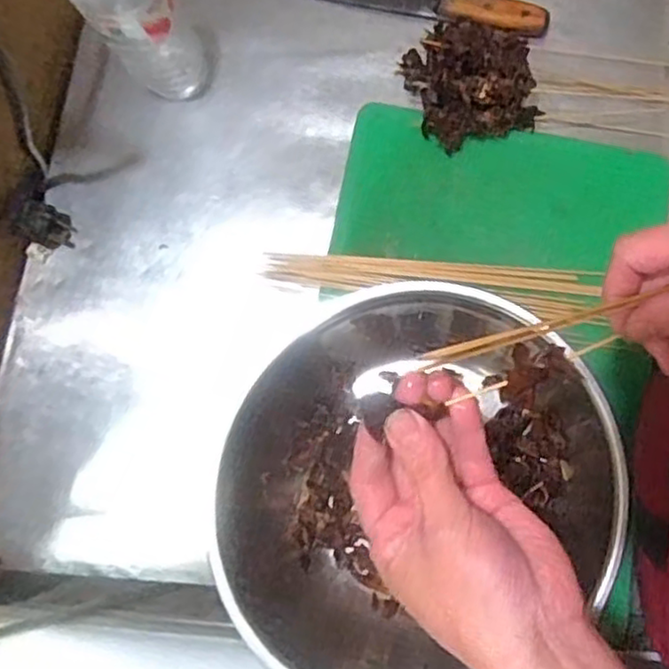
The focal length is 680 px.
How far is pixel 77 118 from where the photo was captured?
2.424 feet

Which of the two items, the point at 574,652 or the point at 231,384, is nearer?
the point at 574,652

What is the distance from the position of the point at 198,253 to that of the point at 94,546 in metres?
0.27

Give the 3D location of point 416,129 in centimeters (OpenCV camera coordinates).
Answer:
(8.2, -20.4, 65.5)

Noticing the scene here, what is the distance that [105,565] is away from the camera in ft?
2.27

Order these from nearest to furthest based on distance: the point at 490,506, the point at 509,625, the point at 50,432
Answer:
the point at 509,625, the point at 490,506, the point at 50,432

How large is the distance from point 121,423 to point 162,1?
381mm

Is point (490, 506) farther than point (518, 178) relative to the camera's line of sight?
No

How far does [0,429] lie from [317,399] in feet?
0.95

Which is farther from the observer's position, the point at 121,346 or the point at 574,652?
the point at 121,346

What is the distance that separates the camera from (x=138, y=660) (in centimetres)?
60.3

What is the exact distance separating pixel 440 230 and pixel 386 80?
17.6 cm

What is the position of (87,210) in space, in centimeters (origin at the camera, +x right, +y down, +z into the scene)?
(-23.1, -12.6, 72.1)

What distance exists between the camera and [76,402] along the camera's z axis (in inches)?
27.68

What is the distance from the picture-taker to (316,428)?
2.102 feet

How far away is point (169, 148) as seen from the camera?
0.72m

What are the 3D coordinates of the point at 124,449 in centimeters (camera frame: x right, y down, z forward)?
(-18.3, 9.9, 70.3)

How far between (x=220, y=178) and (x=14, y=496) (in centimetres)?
33.4

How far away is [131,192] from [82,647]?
394mm

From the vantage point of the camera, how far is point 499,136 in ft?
2.11

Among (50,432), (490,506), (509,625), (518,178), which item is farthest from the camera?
(50,432)

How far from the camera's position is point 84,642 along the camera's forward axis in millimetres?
613

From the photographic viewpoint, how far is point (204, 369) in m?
0.70
